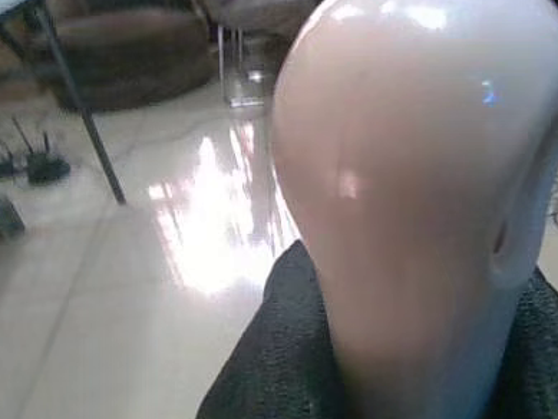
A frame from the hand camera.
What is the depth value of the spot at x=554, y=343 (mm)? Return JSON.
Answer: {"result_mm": 63}
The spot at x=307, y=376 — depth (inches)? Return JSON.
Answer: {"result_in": 2.5}
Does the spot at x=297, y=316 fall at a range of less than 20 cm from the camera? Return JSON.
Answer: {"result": true}
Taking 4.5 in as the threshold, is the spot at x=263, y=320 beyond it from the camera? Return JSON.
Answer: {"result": false}
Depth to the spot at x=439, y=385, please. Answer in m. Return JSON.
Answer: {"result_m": 0.059}
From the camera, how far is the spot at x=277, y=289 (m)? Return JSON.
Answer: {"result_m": 0.074}
